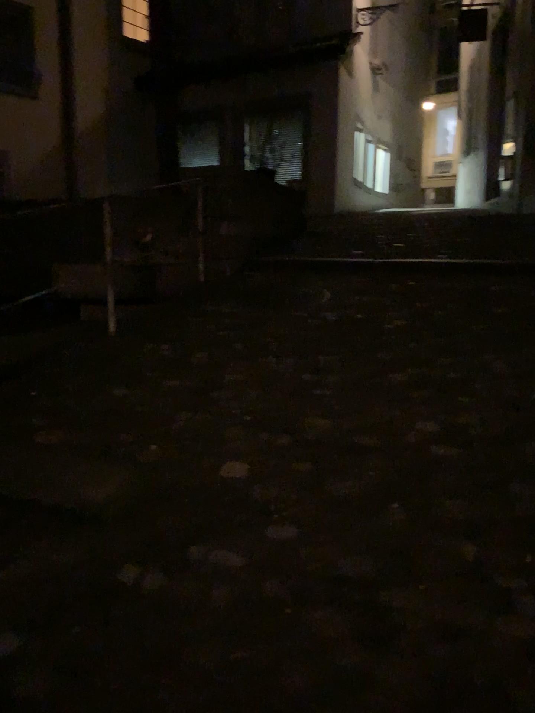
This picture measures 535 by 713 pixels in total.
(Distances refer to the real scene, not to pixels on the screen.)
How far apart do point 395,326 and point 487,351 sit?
0.57 meters

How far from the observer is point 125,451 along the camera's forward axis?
2.23 metres

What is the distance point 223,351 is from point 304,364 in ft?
1.53

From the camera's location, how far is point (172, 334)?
3426 millimetres

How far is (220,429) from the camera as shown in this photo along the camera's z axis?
2377 mm

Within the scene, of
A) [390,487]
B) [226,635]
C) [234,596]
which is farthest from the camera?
[390,487]

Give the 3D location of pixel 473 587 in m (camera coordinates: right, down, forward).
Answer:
(0.56, 0.64, 1.59)

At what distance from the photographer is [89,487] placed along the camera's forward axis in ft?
6.66

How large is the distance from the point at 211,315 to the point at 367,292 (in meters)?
1.15

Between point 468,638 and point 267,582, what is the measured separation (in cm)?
52

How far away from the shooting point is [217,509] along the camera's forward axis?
191cm

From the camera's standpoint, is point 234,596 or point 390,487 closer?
point 234,596

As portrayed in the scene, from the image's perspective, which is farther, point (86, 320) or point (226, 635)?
point (86, 320)

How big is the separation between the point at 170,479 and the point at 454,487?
3.20 ft

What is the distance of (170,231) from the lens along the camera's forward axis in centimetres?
495

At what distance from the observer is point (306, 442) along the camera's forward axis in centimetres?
227

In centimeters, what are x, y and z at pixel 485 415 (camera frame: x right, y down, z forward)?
(91, 28, 247)

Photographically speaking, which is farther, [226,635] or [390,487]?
[390,487]

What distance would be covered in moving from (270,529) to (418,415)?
0.94 meters

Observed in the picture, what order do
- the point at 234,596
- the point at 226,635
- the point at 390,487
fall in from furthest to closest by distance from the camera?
the point at 390,487 → the point at 234,596 → the point at 226,635

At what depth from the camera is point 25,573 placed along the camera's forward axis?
1659 millimetres

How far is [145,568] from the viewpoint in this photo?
1.67 meters

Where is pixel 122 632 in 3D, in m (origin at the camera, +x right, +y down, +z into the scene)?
(-0.35, 0.69, 1.44)
